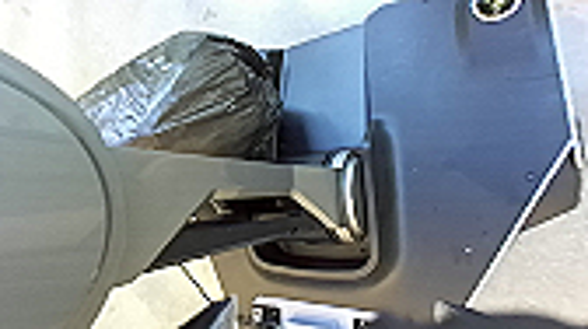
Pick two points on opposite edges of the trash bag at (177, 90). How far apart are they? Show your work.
True size ≈ 23.5 cm
Opposite edges: (101, 83), (279, 101)
Size in pixels = √((279 - 101)² + (101 - 83)²) = 179 px
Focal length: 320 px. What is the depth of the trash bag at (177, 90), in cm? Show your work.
Depth = focal length × true size / size in pixels = 320 × 23.5 / 179 = 42.0 cm
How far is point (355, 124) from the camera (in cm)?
49.8
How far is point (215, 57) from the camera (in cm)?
40.7
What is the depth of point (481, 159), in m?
0.40
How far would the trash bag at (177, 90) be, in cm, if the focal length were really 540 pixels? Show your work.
Depth = focal length × true size / size in pixels = 540 × 23.5 / 179 = 70.9 cm
